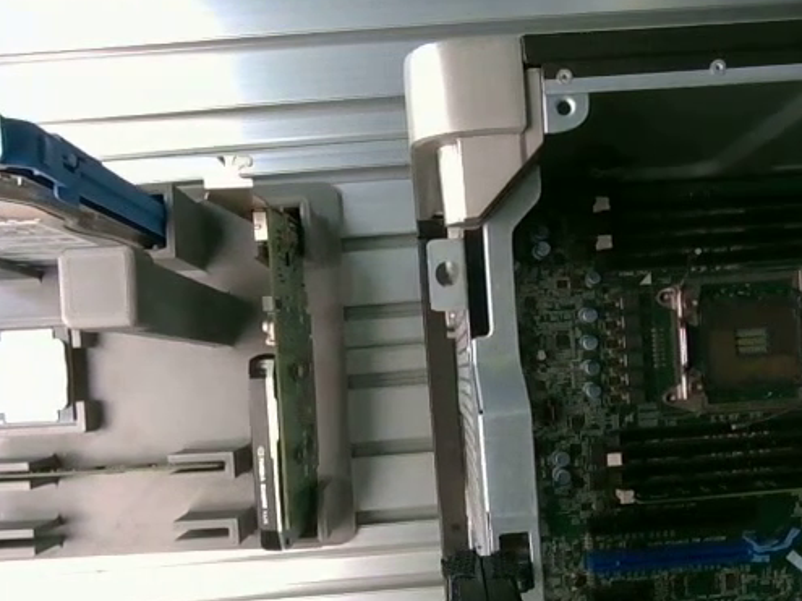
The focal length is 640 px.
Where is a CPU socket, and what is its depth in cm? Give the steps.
Pixel: (747, 340)
Edge pixels: (740, 274), (748, 408)
Size in the image = √((748 − 740)² + (408 − 274)²) = 134 px
Physical size ≈ 7.5 cm
Depth = focal length × physical size ÷ size in the image = 640 × 7.5 ÷ 134 = 35.8 cm
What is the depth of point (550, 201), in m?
0.35
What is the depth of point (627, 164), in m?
0.32
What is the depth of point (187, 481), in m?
0.36
